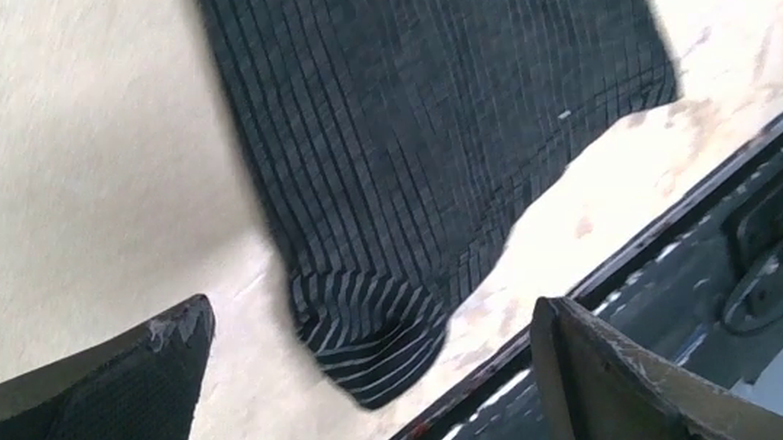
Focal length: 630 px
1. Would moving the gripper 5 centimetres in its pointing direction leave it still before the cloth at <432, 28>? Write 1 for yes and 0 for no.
1
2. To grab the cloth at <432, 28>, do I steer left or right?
Right
